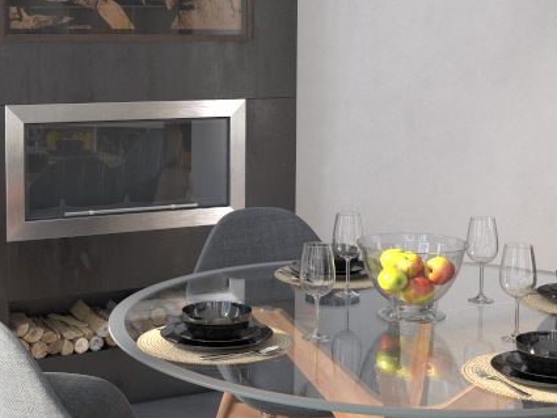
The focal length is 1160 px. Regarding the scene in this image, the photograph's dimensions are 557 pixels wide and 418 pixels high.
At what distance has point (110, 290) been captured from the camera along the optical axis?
4.55 metres

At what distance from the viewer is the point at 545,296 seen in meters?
3.07

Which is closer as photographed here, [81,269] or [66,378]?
[66,378]

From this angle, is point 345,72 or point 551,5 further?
point 551,5

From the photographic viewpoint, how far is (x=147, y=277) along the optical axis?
4.62m

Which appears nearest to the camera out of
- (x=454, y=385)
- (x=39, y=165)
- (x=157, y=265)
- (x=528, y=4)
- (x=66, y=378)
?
(x=454, y=385)

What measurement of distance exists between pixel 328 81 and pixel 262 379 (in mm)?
3060

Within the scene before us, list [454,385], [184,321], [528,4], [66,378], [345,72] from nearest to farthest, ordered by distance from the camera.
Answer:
[454,385], [184,321], [66,378], [345,72], [528,4]

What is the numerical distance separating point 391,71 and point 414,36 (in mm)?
214

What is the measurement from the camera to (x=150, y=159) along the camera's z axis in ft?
15.0

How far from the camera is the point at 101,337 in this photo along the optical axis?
4642 mm

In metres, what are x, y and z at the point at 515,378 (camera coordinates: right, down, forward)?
(0.47, 0.33, 2.36)

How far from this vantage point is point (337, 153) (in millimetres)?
5378

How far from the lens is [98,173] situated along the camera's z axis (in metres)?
4.46

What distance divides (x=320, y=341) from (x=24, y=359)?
71cm

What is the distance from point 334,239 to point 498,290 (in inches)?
19.3

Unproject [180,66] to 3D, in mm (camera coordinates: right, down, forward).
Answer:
(-389, -565, 4562)

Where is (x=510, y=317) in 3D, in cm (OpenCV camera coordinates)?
(57, 27, 294)

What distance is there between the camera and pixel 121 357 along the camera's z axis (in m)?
4.61

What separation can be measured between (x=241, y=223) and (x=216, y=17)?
3.68ft

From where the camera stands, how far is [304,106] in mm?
5255

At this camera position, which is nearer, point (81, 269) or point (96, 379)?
point (96, 379)

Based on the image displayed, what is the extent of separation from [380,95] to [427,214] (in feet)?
2.14
